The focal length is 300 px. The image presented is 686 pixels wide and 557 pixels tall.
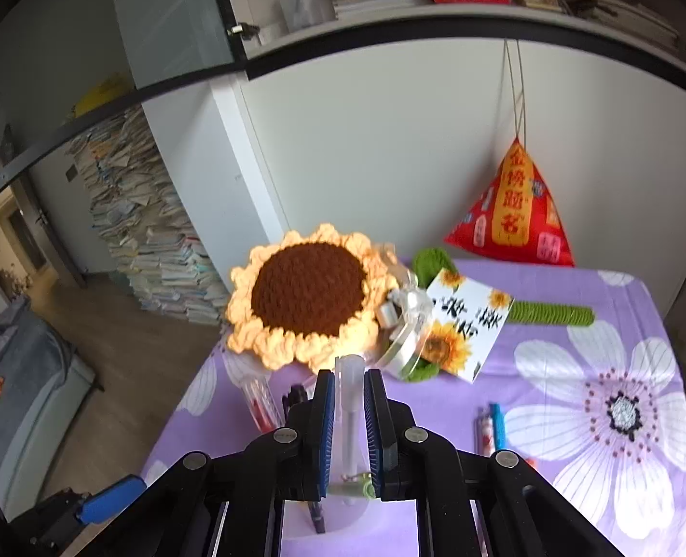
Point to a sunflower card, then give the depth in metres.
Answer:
(462, 326), 0.268 metres

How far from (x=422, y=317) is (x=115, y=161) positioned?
3.681ft

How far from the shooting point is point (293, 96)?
19.39 inches

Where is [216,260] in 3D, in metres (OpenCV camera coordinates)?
(-0.353, -0.054, 0.783)

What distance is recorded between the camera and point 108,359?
1.221 m

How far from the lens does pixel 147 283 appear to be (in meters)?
1.239

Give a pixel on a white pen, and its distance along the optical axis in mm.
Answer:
[351,406], 113 mm

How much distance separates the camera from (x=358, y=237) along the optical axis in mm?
377

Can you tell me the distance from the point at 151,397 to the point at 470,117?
138.0 centimetres

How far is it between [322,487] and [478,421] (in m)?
0.205

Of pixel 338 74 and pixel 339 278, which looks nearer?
pixel 339 278

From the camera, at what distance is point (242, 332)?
0.296 metres

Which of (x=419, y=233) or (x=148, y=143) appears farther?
(x=148, y=143)

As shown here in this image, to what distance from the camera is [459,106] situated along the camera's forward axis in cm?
41.7

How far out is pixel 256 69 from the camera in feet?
1.587

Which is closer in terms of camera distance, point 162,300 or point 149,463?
point 149,463

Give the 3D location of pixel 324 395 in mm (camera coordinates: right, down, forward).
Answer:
(-7, 41, 98)

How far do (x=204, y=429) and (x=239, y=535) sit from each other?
284mm

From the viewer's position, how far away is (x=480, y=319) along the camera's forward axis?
26.9 cm
